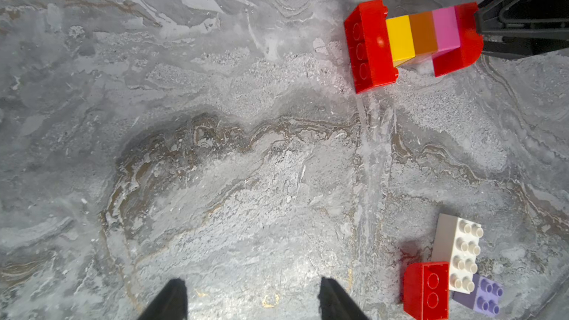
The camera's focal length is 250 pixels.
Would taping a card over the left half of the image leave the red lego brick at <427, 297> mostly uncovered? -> yes
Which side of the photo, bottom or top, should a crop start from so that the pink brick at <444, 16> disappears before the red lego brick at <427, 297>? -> top
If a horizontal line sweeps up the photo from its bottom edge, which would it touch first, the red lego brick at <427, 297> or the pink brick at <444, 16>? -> the red lego brick
